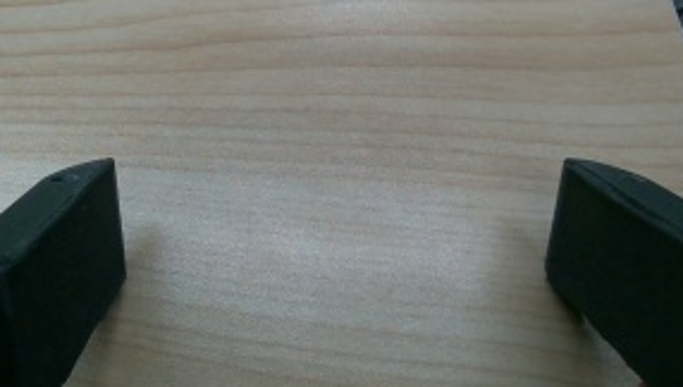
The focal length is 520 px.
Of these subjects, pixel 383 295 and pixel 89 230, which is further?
pixel 383 295

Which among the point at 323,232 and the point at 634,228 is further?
the point at 323,232

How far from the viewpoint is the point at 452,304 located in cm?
10.1

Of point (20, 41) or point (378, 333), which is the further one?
point (20, 41)

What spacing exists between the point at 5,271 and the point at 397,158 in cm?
7.7

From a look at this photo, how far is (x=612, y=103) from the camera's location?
123 mm

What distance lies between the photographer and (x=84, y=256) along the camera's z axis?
72 mm

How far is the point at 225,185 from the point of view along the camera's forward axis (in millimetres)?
107

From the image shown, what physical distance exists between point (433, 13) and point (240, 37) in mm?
49

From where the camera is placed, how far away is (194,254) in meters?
0.100

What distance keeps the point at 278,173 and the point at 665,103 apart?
0.294 ft

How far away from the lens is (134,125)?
111 millimetres

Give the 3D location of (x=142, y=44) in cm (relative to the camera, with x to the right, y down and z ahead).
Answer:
(-4.8, -3.6, 12.0)

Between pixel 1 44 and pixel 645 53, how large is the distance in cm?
15.7

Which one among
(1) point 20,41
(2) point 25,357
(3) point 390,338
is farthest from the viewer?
(1) point 20,41

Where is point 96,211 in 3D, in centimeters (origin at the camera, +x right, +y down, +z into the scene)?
(-3.7, 0.3, 7.5)

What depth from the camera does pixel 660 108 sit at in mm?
123

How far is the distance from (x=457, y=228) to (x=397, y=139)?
0.023 m

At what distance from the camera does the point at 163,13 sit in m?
0.124

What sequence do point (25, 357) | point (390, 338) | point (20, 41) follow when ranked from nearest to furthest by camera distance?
point (25, 357) < point (390, 338) < point (20, 41)

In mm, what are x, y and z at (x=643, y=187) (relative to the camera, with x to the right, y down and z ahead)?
(43, -1, 79)

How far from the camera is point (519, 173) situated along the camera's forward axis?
0.113m
